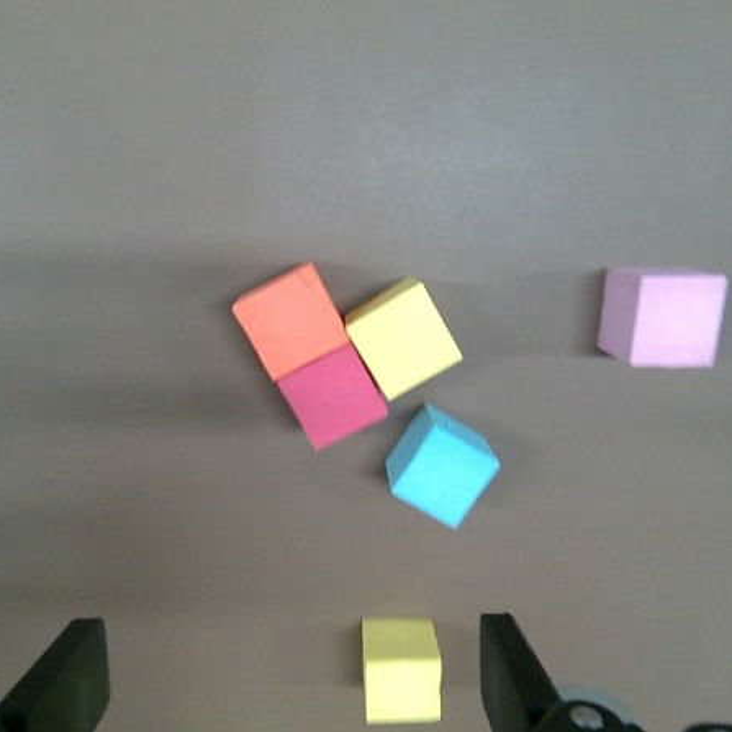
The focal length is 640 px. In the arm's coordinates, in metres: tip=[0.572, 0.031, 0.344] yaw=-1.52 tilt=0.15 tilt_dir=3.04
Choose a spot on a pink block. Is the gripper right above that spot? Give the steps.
Pink block: pixel (334, 397)
Going straight down, the gripper lands at: (326, 369)
Error right in the picture ≈ 0.005 m
Error up in the picture ≈ -0.020 m
Picture right, in the arm's axes = (cos(yaw), sin(yaw)) = (cos(-1.52), sin(-1.52)) = (0.051, -0.999)
Picture up, in the arm's axes = (-sin(yaw), cos(yaw)) = (0.999, 0.051)
Move = error right × picture right + error up × picture up = 0.005 × (0.051, -0.999) + (-0.020) × (0.999, 0.051) = (-0.020, -0.006) m
New position = tip + move = (0.572, 0.031) + (-0.020, -0.006) = (0.552, 0.025) m
Distance to move = √((-0.020)² + (-0.006)²) = 0.021 m
Lined up (within 0.02 m)? 0.021 ≥ 0.02, so no
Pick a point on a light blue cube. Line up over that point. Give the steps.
Light blue cube: pixel (442, 462)
Going straight down, the gripper lands at: (326, 369)
Error right in the picture ≈ 0.084 m
Error up in the picture ≈ -0.071 m
Picture right, in the arm's axes = (cos(yaw), sin(yaw)) = (cos(-1.52), sin(-1.52)) = (0.051, -0.999)
Picture up, in the arm's axes = (-sin(yaw), cos(yaw)) = (0.999, 0.051)
Move = error right × picture right + error up × picture up = 0.084 × (0.051, -0.999) + (-0.071) × (0.999, 0.051) = (-0.067, -0.088) m
New position = tip + move = (0.572, 0.031) + (-0.067, -0.088) = (0.505, -0.057) m
Distance to move = √((-0.067)² + (-0.088)²) = 0.111 m
Lined up to begin with (within 0.02 m)? 0.111 ≥ 0.02, so no
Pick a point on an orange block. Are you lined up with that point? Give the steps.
Orange block: pixel (290, 318)
Going straight down, the gripper lands at: (326, 369)
Error right in the picture ≈ -0.024 m
Error up in the picture ≈ 0.036 m
Picture right, in the arm's axes = (cos(yaw), sin(yaw)) = (cos(-1.52), sin(-1.52)) = (0.051, -0.999)
Picture up, in the arm's axes = (-sin(yaw), cos(yaw)) = (0.999, 0.051)
Move = error right × picture right + error up × picture up = -0.024 × (0.051, -0.999) + 0.036 × (0.999, 0.051) = (0.035, 0.026) m
New position = tip + move = (0.572, 0.031) + (0.035, 0.026) = (0.607, 0.057) m
Distance to move = √(0.035² + 0.026²) = 0.044 m
Lined up (within 0.02 m)? 0.044 ≥ 0.02, so no
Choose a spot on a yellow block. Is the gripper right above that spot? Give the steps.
Yellow block: pixel (400, 646)
Going straight down, the gripper lands at: (326, 369)
Error right in the picture ≈ 0.058 m
Error up in the picture ≈ -0.250 m
Picture right, in the arm's axes = (cos(yaw), sin(yaw)) = (cos(-1.52), sin(-1.52)) = (0.051, -0.999)
Picture up, in the arm's axes = (-sin(yaw), cos(yaw)) = (0.999, 0.051)
Move = error right × picture right + error up × picture up = 0.058 × (0.051, -0.999) + (-0.250) × (0.999, 0.051) = (-0.247, -0.071) m
New position = tip + move = (0.572, 0.031) + (-0.247, -0.071) = (0.325, -0.040) m
Distance to move = √((-0.247)² + (-0.071)²) = 0.257 m
Lined up (within 0.02 m)? 0.257 ≥ 0.02, so no
